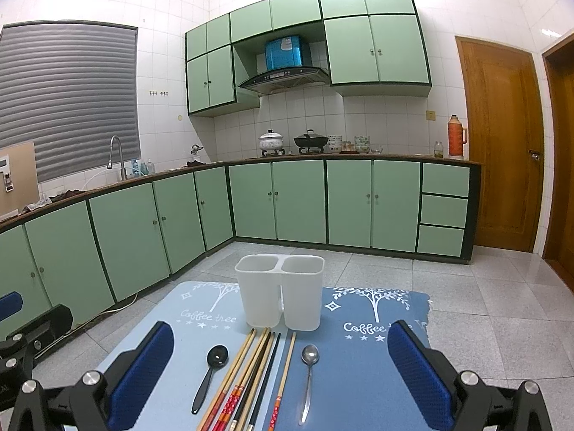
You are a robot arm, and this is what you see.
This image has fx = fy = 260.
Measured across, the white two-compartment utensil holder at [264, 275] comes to 141 mm.
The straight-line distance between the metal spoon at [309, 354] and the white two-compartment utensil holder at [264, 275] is 149 mm.
